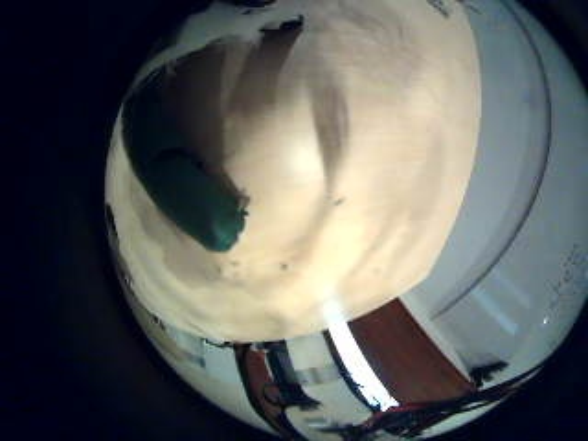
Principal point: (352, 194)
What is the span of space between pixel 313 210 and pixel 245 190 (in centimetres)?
4.4

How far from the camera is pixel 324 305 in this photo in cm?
15.4

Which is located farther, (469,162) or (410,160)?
(469,162)

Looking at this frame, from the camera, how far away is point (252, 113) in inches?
2.05

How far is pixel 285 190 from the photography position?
0.249 feet

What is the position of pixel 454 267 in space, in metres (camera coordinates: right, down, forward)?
(0.668, 0.481, 0.704)

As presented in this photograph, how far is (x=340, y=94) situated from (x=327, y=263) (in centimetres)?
13.1

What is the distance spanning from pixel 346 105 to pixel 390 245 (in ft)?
0.460

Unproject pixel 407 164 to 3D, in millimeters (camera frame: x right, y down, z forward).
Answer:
(44, -24, 107)

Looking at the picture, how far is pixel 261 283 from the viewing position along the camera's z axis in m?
0.097

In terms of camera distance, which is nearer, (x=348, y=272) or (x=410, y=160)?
(x=410, y=160)

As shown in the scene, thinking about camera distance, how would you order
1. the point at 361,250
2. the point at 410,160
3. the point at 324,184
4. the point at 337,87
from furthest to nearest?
the point at 361,250 > the point at 410,160 > the point at 324,184 > the point at 337,87

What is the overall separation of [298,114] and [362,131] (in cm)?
3.9

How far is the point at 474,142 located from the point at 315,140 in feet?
0.698

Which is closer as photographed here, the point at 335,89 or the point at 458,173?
the point at 335,89

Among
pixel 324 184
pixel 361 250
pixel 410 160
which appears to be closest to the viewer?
pixel 324 184

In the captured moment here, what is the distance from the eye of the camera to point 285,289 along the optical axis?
111 mm

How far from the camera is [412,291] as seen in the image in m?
1.154

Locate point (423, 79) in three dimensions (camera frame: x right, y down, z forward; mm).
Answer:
(55, -90, 80)

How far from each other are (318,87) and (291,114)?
2.1 cm

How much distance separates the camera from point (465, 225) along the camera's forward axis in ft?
1.999

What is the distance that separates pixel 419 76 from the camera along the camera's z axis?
0.254 ft

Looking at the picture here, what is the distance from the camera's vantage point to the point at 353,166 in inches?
3.48
